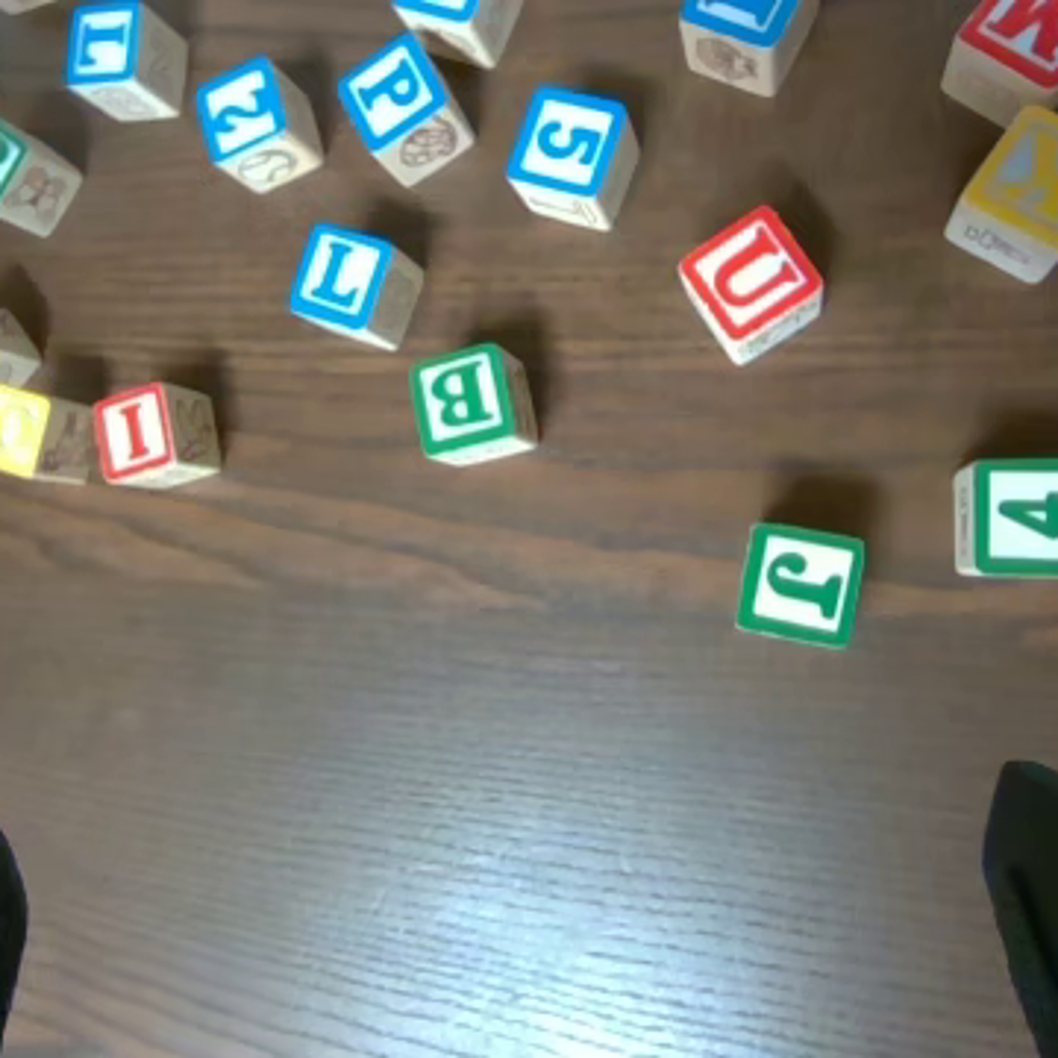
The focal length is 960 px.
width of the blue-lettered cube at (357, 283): 4 cm
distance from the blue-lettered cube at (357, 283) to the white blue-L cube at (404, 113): 6 cm
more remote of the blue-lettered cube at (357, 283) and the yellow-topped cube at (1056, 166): The blue-lettered cube
